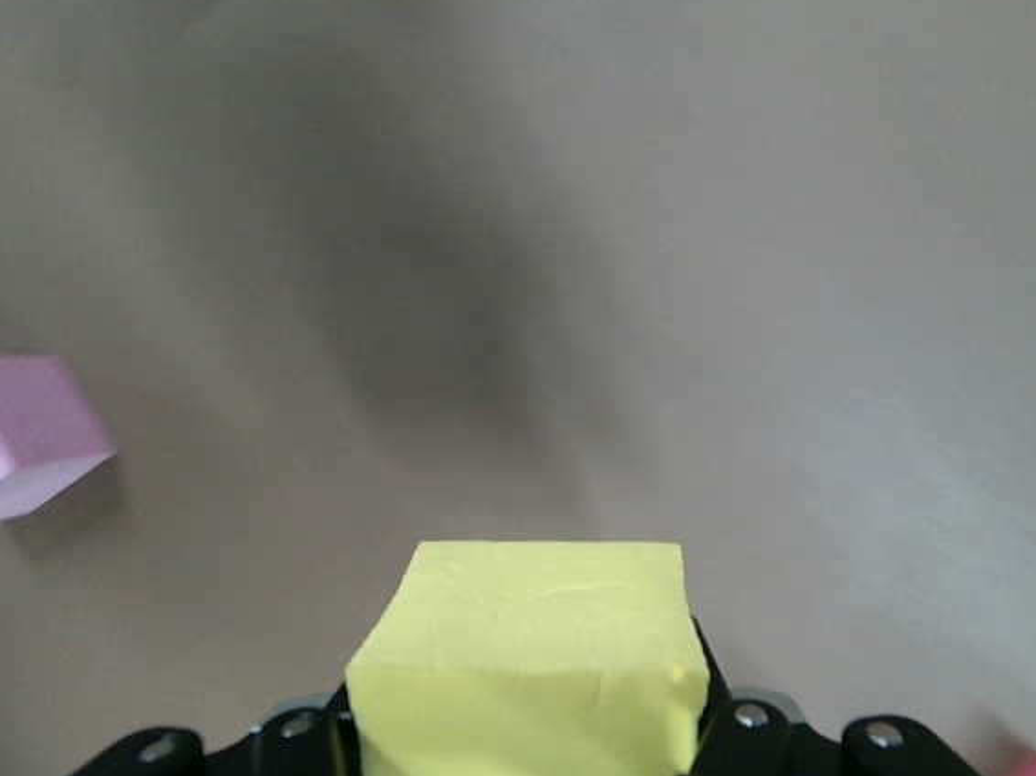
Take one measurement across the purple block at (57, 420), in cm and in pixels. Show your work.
Real size ~ 6.8 cm
Endpoints: (57, 357), (57, 493)
Size in pixels = 493 - 357 = 136 px
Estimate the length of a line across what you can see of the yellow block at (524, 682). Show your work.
Real size ~ 5.9 cm
Endpoints: (346, 682), (707, 682)
Size in pixels = 707 - 346 = 361 px
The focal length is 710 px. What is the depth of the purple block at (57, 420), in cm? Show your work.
Depth = focal length * real size / size in pixels = 710 * 6.8 / 136 = 35.5 cm
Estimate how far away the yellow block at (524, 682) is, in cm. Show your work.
Depth = focal length * real size / size in pixels = 710 * 5.9 / 361 = 11.6 cm
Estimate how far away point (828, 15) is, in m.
0.302
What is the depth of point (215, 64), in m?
0.341
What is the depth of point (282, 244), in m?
0.341
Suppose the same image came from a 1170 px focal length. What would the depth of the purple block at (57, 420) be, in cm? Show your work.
Depth = focal length * real size / size in pixels = 1170 * 6.8 / 136 = 58.5 cm
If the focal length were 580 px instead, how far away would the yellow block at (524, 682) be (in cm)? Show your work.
Depth = focal length * real size / size in pixels = 580 * 5.9 / 361 = 9.5 cm
